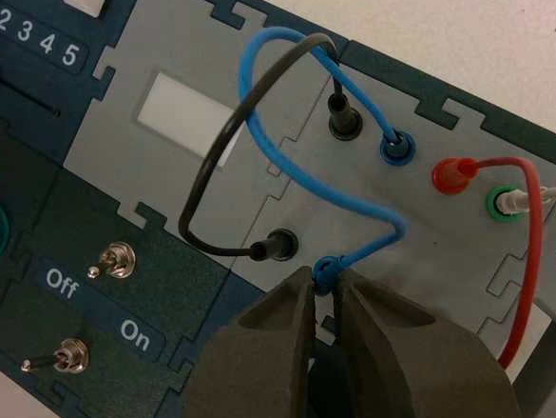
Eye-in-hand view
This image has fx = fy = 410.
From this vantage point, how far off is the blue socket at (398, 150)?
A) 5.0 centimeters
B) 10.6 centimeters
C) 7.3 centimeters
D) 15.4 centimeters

D

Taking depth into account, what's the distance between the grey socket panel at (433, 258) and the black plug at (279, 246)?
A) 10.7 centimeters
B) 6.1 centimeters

B

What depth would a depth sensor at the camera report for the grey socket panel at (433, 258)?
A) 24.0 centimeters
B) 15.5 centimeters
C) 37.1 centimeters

B

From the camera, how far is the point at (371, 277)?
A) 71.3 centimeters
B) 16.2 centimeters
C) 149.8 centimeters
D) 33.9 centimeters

B

